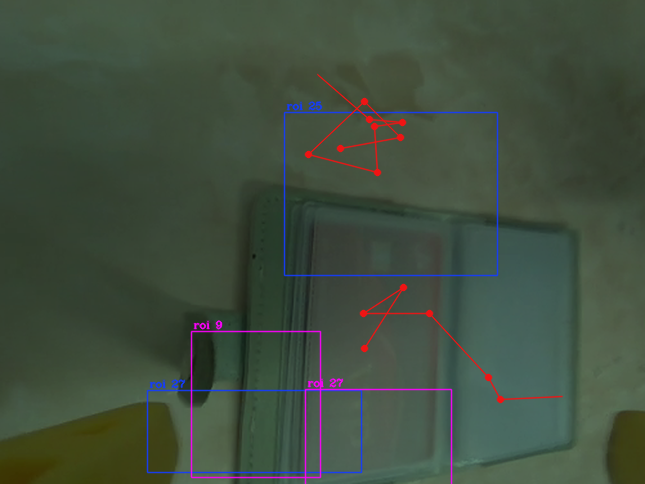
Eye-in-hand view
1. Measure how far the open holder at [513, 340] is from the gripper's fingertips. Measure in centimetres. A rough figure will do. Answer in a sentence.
Measured from the fingertips, the open holder at [513, 340] is 13 cm away.
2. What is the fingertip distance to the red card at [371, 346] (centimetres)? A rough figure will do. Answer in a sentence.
Measured at the fingertips, my distance to the red card at [371, 346] is 9 cm.
